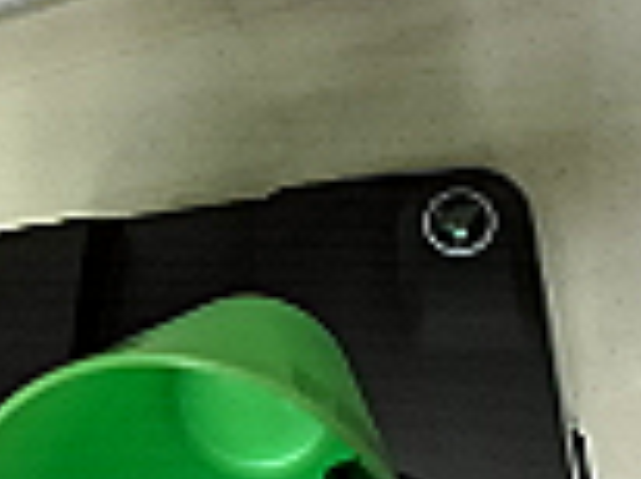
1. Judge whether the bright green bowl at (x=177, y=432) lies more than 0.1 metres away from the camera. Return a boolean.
true
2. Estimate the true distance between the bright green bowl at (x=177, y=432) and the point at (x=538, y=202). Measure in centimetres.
64 centimetres
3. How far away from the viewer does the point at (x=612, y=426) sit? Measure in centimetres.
65 centimetres
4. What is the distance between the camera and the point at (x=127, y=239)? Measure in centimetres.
61 centimetres
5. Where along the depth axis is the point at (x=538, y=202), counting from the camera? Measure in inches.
28 inches
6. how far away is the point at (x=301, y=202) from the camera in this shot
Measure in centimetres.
50 centimetres
